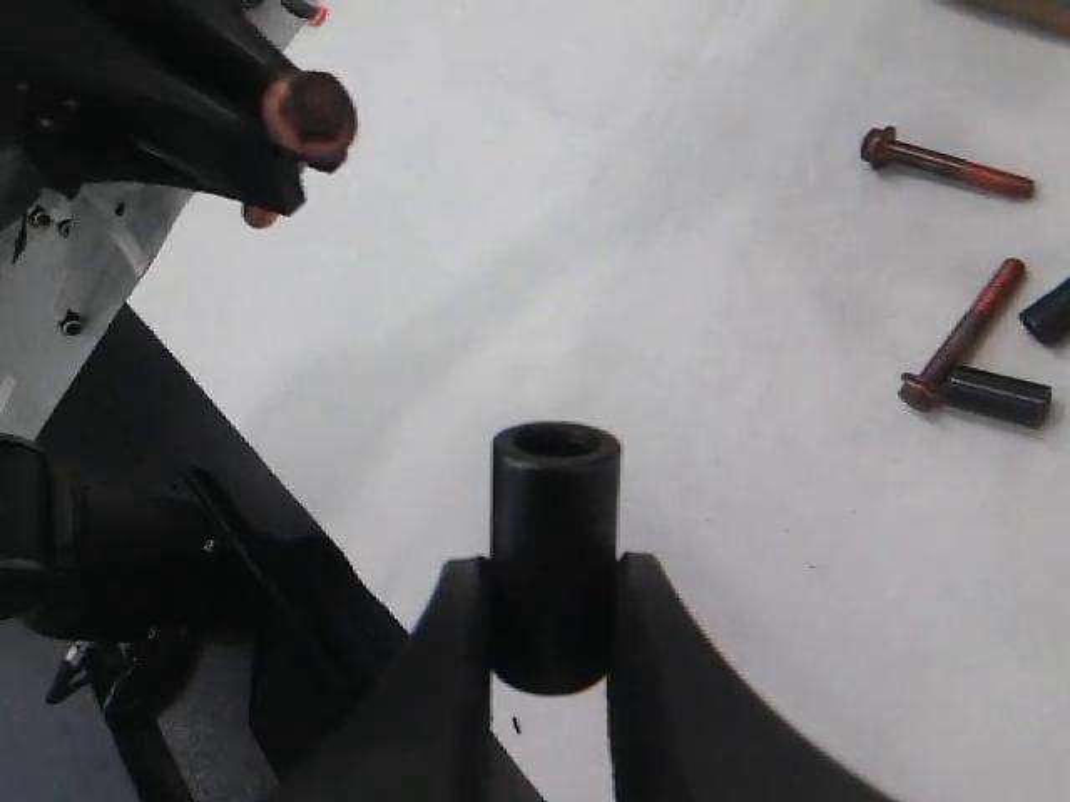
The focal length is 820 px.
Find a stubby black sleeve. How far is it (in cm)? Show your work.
Pixel: (552, 485)
Edge pixels: (550, 694), (557, 422)
Span in the image = √((557 - 550)² + (694 - 422)²) = 272 px
Physical span ≈ 3.8 cm
Depth = focal length · physical span / span in the image = 820 · 3.8 / 272 = 11.5 cm
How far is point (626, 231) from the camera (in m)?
0.467
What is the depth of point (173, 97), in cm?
17.5
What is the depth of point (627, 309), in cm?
45.0
